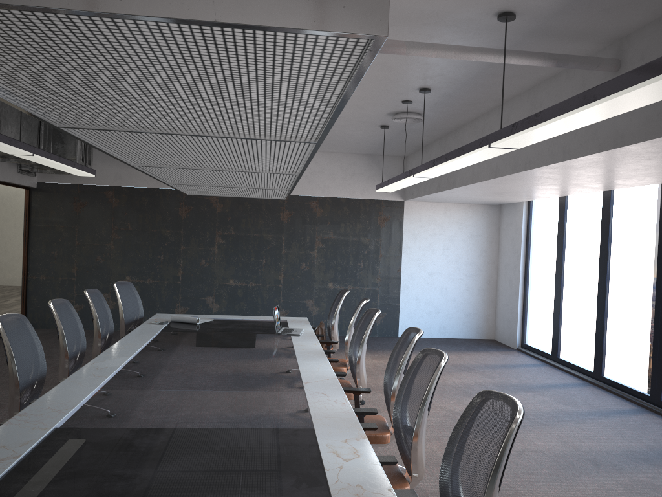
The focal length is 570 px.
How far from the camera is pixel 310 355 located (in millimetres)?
5058

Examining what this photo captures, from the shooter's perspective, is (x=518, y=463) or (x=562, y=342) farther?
(x=562, y=342)

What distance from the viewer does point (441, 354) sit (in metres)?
3.28

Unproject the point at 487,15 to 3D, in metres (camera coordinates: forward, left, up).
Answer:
(3.91, -1.06, 1.58)

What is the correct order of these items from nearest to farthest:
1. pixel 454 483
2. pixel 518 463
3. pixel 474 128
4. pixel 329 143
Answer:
pixel 454 483
pixel 518 463
pixel 474 128
pixel 329 143

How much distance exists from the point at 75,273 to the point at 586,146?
28.1 feet

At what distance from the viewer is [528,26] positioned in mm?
4061

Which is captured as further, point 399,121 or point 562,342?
point 562,342

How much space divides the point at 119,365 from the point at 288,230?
621 centimetres

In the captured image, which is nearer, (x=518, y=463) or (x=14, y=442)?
(x=14, y=442)

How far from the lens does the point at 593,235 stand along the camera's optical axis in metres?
7.90

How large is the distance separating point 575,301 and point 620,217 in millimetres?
1518

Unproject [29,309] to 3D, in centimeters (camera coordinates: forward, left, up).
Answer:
(994, 523, -106)

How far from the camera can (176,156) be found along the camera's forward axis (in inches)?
158

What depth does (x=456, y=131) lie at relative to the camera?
7843 millimetres

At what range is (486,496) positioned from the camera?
213 cm

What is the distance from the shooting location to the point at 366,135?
861cm

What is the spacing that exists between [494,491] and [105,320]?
4769 millimetres

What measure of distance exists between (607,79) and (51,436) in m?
4.41

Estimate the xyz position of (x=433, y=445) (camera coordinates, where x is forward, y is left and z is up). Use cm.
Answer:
(507, -91, -174)

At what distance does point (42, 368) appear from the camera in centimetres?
419

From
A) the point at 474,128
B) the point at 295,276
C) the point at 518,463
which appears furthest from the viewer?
the point at 295,276

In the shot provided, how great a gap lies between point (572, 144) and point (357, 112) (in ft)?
9.63
